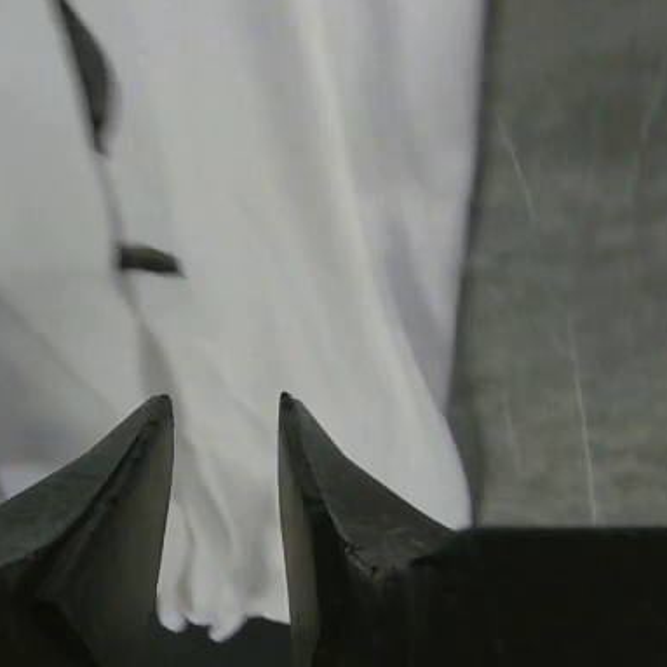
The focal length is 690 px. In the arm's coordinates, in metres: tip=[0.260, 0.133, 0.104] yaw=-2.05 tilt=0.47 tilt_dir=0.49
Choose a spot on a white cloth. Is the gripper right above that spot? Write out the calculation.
White cloth: at (293, 53)
Spot straight below the gripper: (343, 235)
Error right in the image ≈ -0.018 m
Error up in the image ≈ 0.054 m
Image right, in the arm's axes = (cos(yaw), sin(yaw)) = (cos(-2.05), sin(-2.05)) = (-0.461, -0.887)
Image up, in the arm's axes = (-sin(yaw), cos(yaw)) = (0.887, -0.461)
Move = error right × image right + error up × image up = -0.018 × (-0.461, -0.887) + 0.054 × (0.887, -0.461) = (0.056, -0.009) m
Goal = tip + move = (0.260, 0.133) + (0.056, -0.009) = (0.316, 0.124) m
Distance to move = √(0.056² + (-0.009)²) = 0.057 m
Lined up (within 0.02 m)? 0.057 ≥ 0.02, so no
